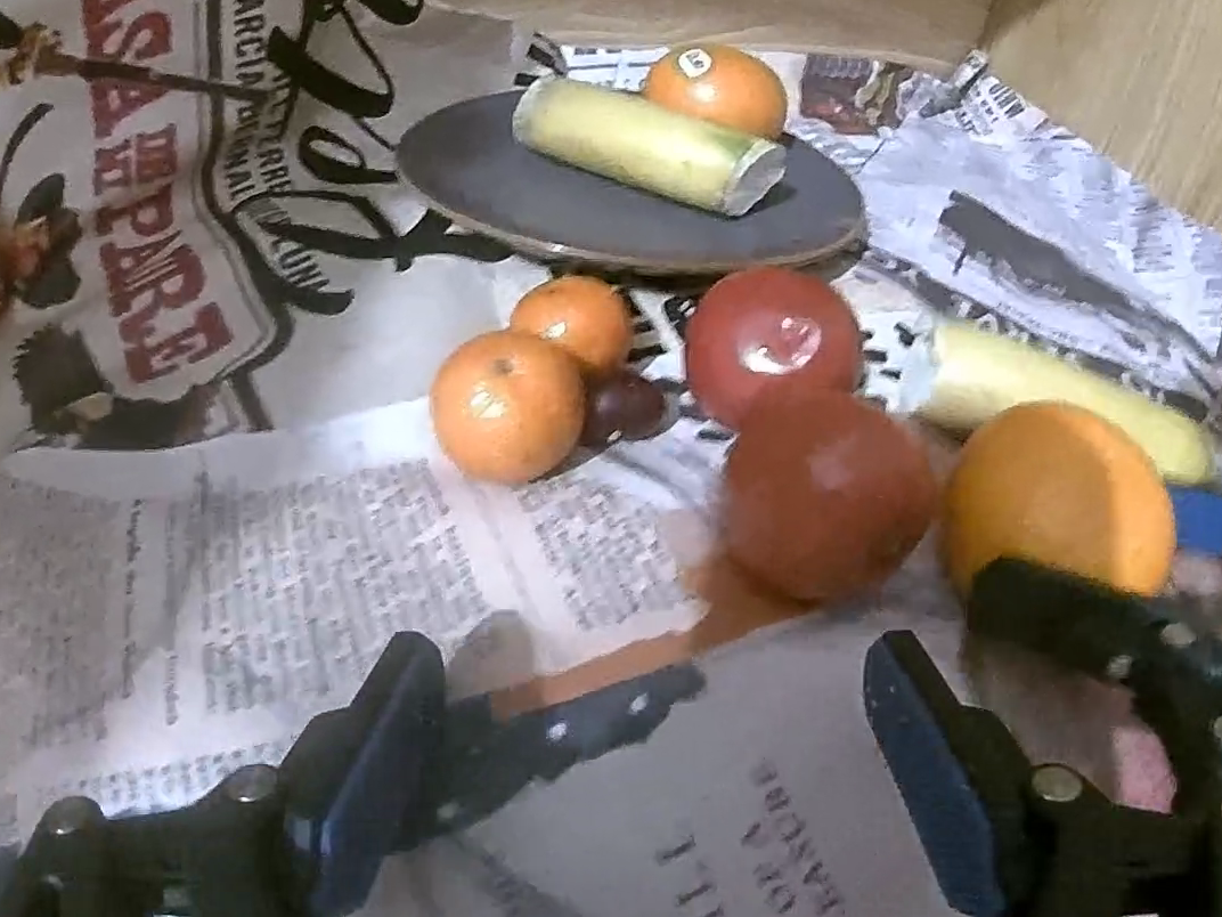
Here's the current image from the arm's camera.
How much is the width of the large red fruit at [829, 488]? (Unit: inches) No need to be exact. About 2 inches.
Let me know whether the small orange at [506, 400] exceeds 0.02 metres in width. Yep.
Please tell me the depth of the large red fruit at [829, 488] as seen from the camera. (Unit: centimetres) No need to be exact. About 13 centimetres.
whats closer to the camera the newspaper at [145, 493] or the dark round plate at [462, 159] The newspaper.
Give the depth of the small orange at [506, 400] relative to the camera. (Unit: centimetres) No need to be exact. About 15 centimetres.
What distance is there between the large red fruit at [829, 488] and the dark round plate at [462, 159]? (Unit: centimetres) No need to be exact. About 22 centimetres.
